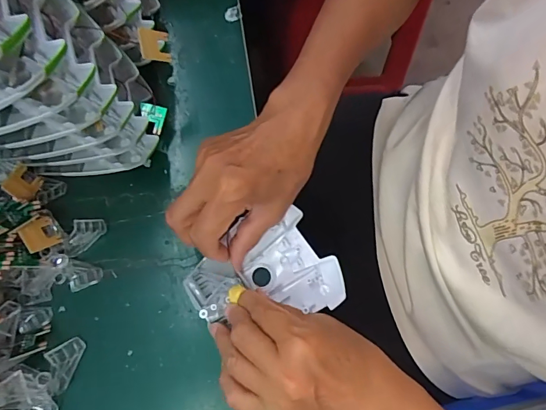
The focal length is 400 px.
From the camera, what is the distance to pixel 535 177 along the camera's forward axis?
0.881 ft

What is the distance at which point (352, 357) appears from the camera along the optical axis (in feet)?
0.824

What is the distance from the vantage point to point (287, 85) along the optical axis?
306 millimetres

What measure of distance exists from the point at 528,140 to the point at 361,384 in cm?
18.9

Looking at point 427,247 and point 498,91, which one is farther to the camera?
point 427,247

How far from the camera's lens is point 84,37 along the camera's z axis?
302 millimetres

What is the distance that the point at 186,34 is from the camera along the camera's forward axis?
418mm

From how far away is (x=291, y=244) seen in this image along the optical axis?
32.8 cm

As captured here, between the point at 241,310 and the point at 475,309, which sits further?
the point at 475,309

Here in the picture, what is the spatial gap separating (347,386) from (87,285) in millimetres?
220

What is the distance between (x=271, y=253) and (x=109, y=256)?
0.138 m

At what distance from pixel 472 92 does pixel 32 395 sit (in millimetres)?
391

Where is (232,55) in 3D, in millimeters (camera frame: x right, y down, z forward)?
(-41, -151, 407)

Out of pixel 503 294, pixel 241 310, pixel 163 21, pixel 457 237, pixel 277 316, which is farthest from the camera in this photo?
pixel 163 21

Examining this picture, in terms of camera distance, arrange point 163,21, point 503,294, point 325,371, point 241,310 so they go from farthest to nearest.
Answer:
point 163,21, point 503,294, point 241,310, point 325,371

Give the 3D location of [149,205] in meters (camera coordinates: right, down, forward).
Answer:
(-0.109, 0.000, 0.354)

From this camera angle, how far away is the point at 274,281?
0.328 metres

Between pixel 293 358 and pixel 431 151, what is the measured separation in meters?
0.244

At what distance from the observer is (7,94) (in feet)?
0.751

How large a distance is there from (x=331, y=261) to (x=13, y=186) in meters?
0.263

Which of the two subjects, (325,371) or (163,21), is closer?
(325,371)

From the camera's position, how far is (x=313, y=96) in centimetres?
29.6

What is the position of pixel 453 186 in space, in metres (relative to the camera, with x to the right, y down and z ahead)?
(0.158, -0.017, 0.353)
